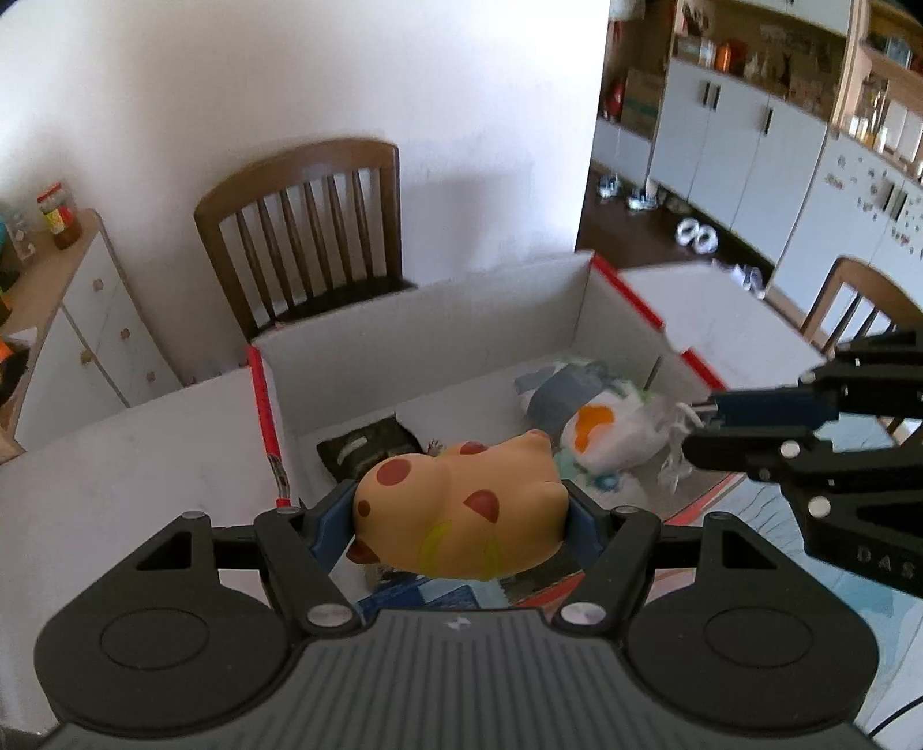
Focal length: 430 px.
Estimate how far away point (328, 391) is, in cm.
31.9
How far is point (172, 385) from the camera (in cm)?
95.9
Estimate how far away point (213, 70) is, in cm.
57.2
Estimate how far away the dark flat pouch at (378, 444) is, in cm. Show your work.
Physical size ≈ 6.9 cm
Opposite edges: (325, 467), (410, 431)
Size in the image = √((410 - 325)² + (467 - 431)²) = 92 px
Depth = focal length × physical size / size in the image = 430 × 6.9 / 92 = 32.2 cm
